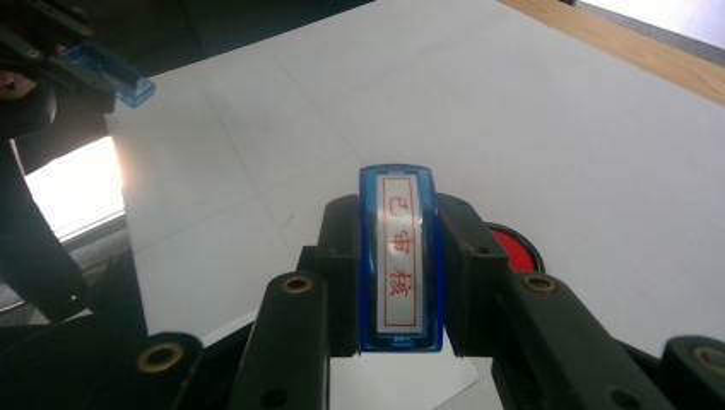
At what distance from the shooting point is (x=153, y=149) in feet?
1.198

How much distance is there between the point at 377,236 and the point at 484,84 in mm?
343

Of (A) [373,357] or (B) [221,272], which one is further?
(B) [221,272]

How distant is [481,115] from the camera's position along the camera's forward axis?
1.159 ft

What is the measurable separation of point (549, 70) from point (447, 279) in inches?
15.10

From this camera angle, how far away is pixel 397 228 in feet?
0.296

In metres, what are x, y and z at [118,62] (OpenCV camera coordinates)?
(-0.175, -0.102, 0.265)

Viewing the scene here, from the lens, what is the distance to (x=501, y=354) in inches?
2.93

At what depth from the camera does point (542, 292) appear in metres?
0.068

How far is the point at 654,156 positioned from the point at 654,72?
15.0cm

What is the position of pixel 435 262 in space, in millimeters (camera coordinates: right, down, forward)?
(18, 14, 89)

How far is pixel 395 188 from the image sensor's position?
9.6 centimetres

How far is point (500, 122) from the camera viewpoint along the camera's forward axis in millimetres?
346

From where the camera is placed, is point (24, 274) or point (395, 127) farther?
point (24, 274)

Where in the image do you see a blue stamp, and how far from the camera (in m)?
(399,260), 0.088 m

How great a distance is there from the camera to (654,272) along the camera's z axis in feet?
0.794

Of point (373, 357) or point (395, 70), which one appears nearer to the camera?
point (373, 357)

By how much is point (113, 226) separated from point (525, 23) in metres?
1.305
